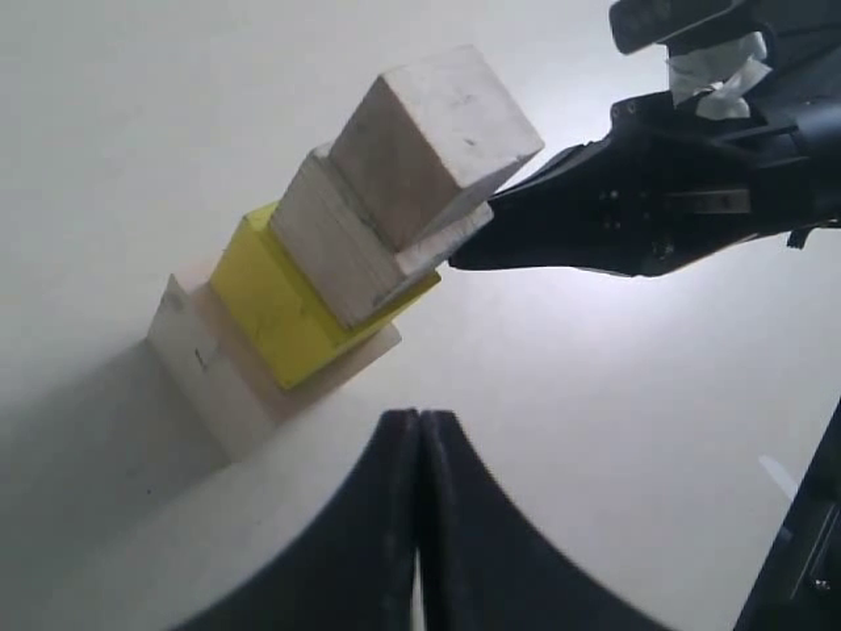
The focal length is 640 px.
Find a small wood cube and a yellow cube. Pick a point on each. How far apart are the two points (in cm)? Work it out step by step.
Small wood cube: pixel (439, 134), depth: about 17.2 cm
Yellow cube: pixel (258, 281), depth: about 24.9 cm
Difference in the image plane: about 7.7 cm
Depth difference = 24.9 - 17.2 = 7.7 cm
Total distance = sqrt(difference in the image plane^2 + depth difference^2) = sqrt(7.7^2 + 7.7^2) = 10.9 cm
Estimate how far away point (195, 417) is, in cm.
33.2
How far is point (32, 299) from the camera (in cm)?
32.0
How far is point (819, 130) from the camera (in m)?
0.24
